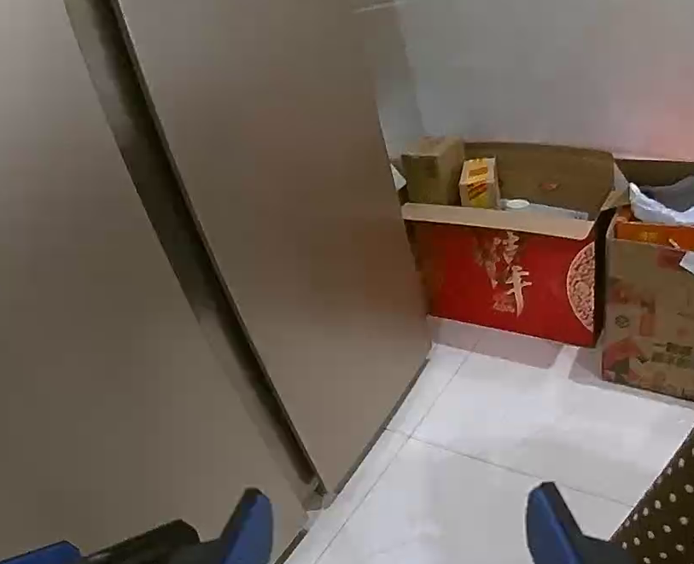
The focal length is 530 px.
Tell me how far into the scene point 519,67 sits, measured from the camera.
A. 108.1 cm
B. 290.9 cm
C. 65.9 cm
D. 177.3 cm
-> A
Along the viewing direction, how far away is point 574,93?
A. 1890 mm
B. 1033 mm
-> B
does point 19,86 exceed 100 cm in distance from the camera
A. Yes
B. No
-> B
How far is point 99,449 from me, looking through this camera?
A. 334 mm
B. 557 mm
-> B
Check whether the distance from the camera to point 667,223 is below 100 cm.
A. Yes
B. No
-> A
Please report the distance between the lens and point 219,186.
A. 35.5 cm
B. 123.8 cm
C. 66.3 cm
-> C
